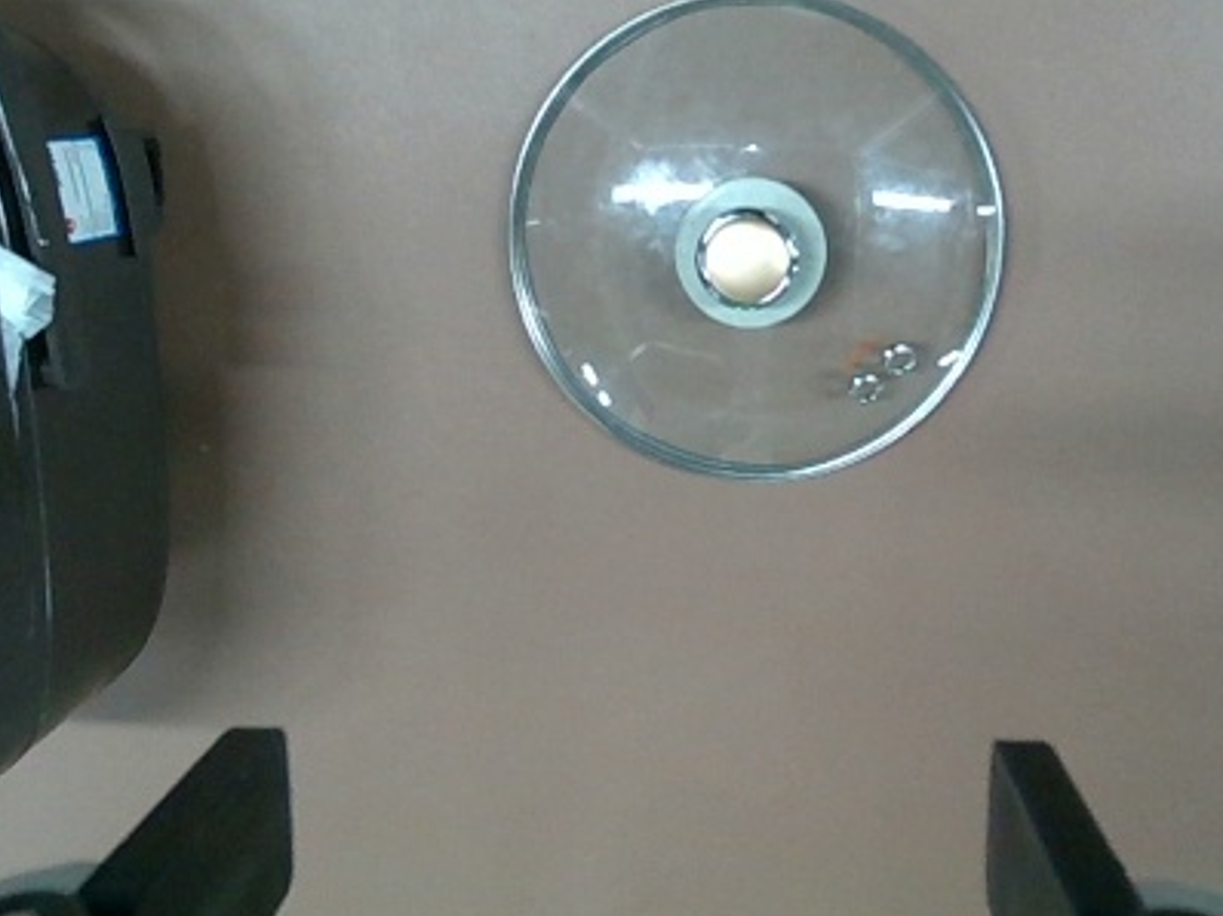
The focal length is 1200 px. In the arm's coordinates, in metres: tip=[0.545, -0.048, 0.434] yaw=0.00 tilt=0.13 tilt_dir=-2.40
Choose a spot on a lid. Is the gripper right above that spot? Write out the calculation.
Lid: pixel (757, 219)
Where the gripper would land: (777, 327)
Gap right in the picture ≈ -0.006 m
Gap up in the picture ≈ 0.057 m
Picture right, in the arm's axes = (cos(yaw), sin(yaw)) = (cos(0.00), sin(0.00)) = (1.000, 0.000)
Picture up, in the arm's axes = (-sin(yaw), cos(yaw)) = (0.000, 1.000)
Move = gap right * picture right + gap up * picture up = -0.006 * (1.000, 0.000) + 0.057 * (0.000, 1.000) = (-0.006, 0.057) m
New position = tip + move = (0.545, -0.048) + (-0.006, 0.057) = (0.539, 0.009) m
Length of the move = sqrt((-0.006)^2 + 0.057^2) = 0.057 m
Lined up (within 0.02 m)? 0.057 >= 0.02, so no
